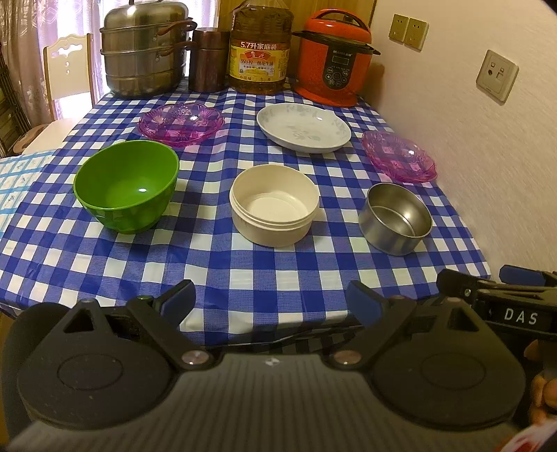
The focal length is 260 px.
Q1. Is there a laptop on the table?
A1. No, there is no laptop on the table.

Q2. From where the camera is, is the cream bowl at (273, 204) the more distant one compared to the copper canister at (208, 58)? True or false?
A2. false

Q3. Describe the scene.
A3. A table with a blue and white checked cloth holds several bowls and plates in different colours. Cookware and a large jar stand along the back, by a wall with sockets or switches. Black gripper jaws reach in from the bottom of the view.

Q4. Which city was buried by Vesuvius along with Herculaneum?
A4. Pompeii was buried along with Herculaneum in AD 79.

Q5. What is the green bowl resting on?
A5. The green bowl is on the checked tablecloth.

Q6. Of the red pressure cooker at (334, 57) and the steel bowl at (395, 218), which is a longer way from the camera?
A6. the red pressure cooker

